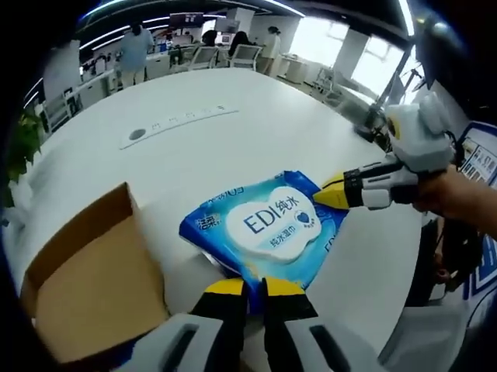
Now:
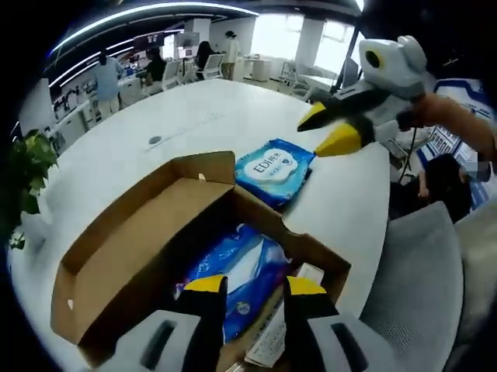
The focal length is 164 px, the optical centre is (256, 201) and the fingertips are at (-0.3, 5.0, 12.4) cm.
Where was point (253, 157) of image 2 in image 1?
[251, 195]
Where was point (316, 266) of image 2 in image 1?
out of view
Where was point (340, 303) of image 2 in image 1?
out of view
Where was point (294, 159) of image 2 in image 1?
[317, 215]
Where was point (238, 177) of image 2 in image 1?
[207, 233]
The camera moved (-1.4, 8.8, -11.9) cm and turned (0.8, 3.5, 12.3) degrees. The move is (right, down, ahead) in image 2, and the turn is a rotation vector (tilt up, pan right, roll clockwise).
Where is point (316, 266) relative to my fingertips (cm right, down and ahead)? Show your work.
Same point in image 1: out of view, so can't triangulate
Depth ~ 16.2 cm
Right of the camera ~ 6.6 cm
Down from the camera ~ 7.1 cm
From the fingertips = (right, down, depth) - fingertips = (6.6, 7.1, 16.2) - (-0.3, 5.0, 12.4) = (6.9, 2.1, 3.8) cm
Would the fingertips close on that exact spot? no
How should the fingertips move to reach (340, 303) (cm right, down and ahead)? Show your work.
Same point in image 1: out of view, so can't triangulate
Depth ~ 18.4 cm
Right of the camera ~ 12.4 cm
Down from the camera ~ 15.1 cm
From the fingertips = (right, down, depth) - fingertips = (12.4, 15.1, 18.4) - (-0.3, 5.0, 12.4) = (12.7, 10.1, 6.0) cm
Would the fingertips close on that exact spot? no
